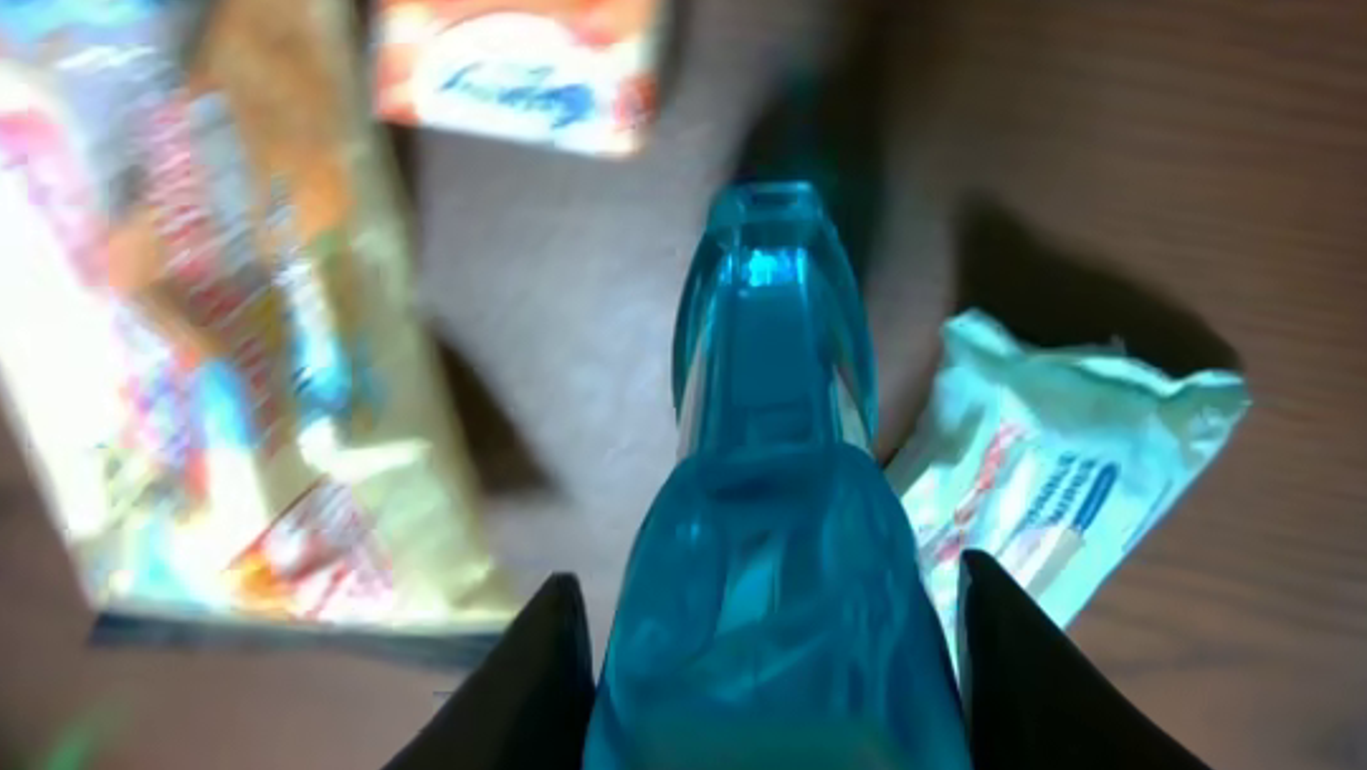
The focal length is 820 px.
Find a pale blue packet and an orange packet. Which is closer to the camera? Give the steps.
Pale blue packet: pixel (1061, 477), depth ≈ 18.4 cm
Orange packet: pixel (525, 8), depth ≈ 14.7 cm
Depths: 14.7 < 18.4
Closer: orange packet
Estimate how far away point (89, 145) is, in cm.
13.7
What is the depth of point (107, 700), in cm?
28.2
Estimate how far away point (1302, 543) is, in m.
0.228
